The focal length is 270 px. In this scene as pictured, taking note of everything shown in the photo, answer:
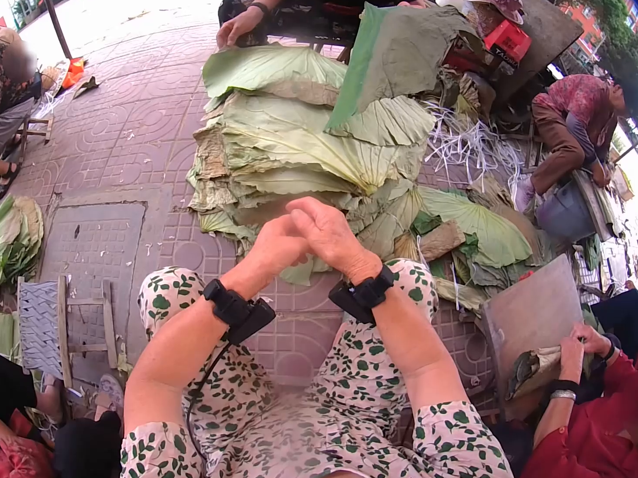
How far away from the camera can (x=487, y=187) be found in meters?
1.070

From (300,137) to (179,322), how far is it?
0.390 m

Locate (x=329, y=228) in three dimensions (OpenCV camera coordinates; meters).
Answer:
(0.013, -0.013, 0.337)

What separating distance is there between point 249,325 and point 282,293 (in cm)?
40.8

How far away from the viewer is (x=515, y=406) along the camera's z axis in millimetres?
389

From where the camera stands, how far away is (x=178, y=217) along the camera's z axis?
76.4 centimetres

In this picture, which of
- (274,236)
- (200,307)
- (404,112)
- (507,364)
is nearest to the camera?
(200,307)

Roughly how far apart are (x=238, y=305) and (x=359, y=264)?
0.154 m

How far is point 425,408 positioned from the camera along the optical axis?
0.252 meters

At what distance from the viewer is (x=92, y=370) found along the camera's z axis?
0.541 metres

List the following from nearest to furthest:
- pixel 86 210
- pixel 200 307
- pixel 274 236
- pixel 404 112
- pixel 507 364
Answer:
pixel 200 307 → pixel 274 236 → pixel 507 364 → pixel 404 112 → pixel 86 210

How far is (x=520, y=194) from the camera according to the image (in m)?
1.068

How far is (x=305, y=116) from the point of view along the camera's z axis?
511 mm

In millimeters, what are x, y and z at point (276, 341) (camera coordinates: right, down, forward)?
(-114, 279, 689)

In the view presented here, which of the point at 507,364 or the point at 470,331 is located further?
the point at 470,331

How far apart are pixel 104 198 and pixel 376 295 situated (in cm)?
97.4

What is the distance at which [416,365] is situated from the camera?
31.5 cm

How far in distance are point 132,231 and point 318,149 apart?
2.160ft

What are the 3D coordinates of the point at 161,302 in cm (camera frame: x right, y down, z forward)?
(-20.0, 8.0, 29.4)

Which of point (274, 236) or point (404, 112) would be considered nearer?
point (274, 236)

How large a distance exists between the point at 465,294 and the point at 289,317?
1.882 ft

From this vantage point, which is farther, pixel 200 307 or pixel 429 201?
pixel 429 201

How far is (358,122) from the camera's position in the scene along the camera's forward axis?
21.71 inches
